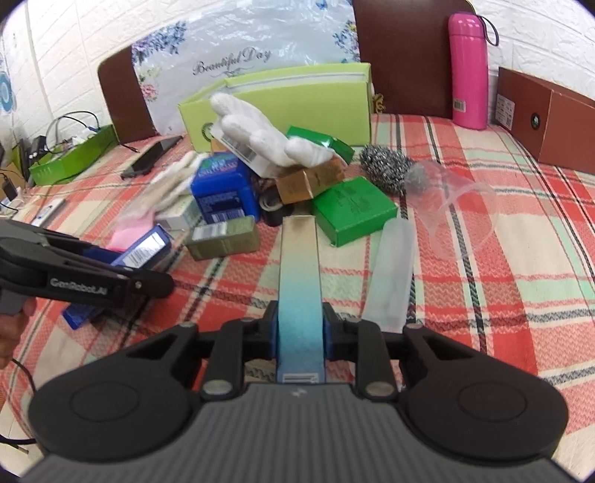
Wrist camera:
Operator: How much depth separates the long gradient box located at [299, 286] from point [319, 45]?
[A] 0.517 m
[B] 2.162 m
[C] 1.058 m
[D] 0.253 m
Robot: [D]
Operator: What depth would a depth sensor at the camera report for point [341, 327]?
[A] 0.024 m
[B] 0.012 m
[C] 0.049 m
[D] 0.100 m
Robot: [D]
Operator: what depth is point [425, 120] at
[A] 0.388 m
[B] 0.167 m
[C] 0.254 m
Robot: [A]
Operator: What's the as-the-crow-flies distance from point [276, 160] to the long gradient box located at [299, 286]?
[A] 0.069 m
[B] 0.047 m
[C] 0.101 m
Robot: [C]
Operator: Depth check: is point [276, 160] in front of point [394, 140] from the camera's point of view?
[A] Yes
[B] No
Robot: [A]
